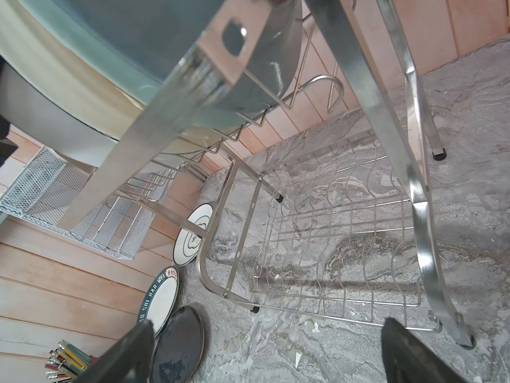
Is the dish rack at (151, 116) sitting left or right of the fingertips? Left
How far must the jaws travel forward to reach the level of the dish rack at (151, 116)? Roughly 0.014 meters
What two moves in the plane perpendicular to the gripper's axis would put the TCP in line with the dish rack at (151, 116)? Left: 0.034 meters, up: 0.076 meters
